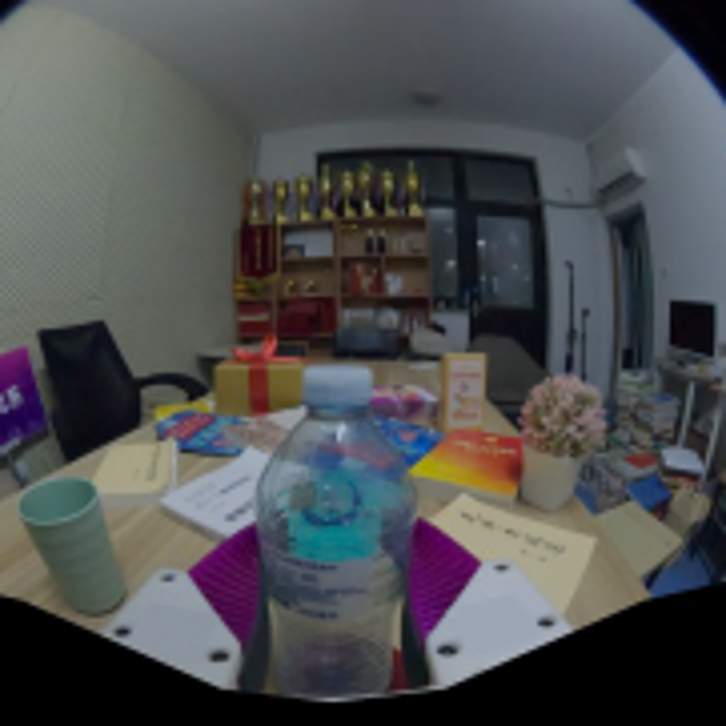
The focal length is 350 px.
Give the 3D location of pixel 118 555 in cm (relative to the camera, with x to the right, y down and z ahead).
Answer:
(-25.2, 19.9, 25.5)

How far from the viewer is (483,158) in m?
3.09

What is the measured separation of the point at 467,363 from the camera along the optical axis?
2.233 feet

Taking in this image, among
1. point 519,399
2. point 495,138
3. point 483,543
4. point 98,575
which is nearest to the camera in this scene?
point 98,575

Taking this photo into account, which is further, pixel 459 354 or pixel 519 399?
pixel 519 399

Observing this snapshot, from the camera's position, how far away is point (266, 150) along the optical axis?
130.15 inches

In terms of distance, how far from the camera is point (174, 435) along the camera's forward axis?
569 mm

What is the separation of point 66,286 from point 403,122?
345.8 centimetres

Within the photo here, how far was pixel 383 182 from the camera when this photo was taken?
3.06 m

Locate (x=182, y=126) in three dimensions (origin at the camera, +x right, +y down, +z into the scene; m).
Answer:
(-1.373, -1.929, 2.014)

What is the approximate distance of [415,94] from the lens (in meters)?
2.54

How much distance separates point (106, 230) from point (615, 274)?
14.942ft

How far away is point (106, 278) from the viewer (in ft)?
5.33

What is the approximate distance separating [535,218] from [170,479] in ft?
12.56

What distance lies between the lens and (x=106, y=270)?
161.6 centimetres

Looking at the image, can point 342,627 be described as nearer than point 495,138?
Yes

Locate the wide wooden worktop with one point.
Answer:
[611, 579]

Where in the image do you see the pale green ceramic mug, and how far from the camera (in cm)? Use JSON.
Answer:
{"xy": [70, 543], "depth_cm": 15.5}

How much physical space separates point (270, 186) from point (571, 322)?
11.332ft

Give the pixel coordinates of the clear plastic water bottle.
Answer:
(330, 499)
